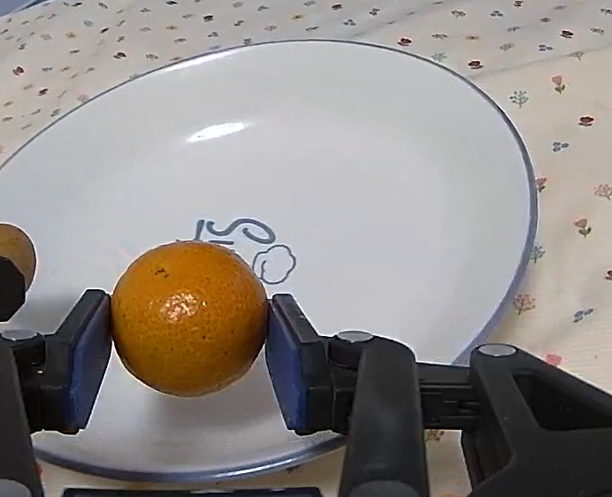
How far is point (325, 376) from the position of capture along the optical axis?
0.339 ft

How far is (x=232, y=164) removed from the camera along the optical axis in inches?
10.68

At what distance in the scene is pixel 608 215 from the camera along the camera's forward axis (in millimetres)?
217

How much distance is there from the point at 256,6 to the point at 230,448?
0.331m

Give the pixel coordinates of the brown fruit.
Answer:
(2, 244)

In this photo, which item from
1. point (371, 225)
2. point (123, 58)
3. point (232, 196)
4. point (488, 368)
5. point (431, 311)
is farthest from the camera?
point (123, 58)

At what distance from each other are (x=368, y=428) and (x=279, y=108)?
0.214 meters

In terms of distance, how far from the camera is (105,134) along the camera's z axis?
10.76 inches

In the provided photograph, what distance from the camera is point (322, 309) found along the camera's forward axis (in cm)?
21.3

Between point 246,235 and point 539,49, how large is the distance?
17.5 centimetres

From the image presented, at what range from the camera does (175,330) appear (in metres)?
0.126

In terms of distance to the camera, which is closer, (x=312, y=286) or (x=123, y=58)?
(x=312, y=286)

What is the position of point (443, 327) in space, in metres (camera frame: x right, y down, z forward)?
(0.037, 0.022, 0.174)

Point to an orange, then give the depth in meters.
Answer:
[189,317], 0.127 meters

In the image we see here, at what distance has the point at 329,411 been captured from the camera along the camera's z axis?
10.2 cm

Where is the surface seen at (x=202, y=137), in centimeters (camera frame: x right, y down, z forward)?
(-4.4, -4.8, 27.8)

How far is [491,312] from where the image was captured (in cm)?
15.9

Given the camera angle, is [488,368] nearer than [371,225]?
Yes

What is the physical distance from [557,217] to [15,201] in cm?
20.7
